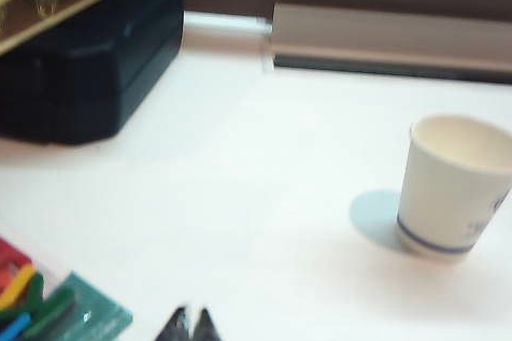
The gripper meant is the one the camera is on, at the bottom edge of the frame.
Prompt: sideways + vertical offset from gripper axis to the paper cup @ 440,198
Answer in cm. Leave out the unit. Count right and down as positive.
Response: [13.4, 10.6]

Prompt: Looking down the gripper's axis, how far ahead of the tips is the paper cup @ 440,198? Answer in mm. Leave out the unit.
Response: 186

